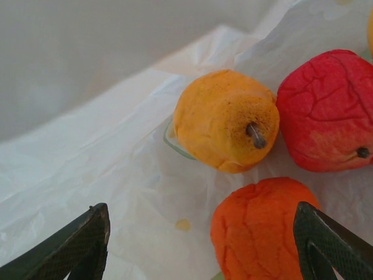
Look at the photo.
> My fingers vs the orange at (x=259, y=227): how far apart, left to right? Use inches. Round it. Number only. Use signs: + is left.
-1
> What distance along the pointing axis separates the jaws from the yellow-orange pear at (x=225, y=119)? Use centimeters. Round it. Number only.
5
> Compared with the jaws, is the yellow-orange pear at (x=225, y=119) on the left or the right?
right
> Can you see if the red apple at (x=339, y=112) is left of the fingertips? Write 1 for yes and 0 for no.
0
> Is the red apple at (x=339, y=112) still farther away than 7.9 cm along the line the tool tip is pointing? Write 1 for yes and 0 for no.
0
